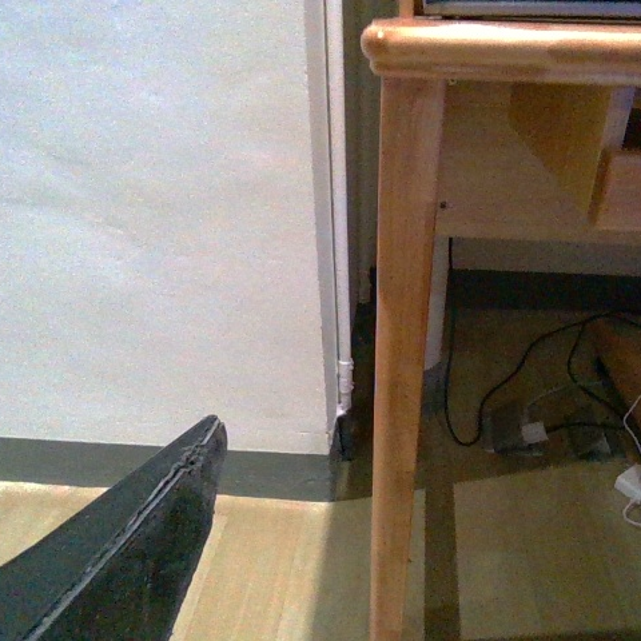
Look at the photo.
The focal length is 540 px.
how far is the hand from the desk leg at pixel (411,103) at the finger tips about 256 millimetres
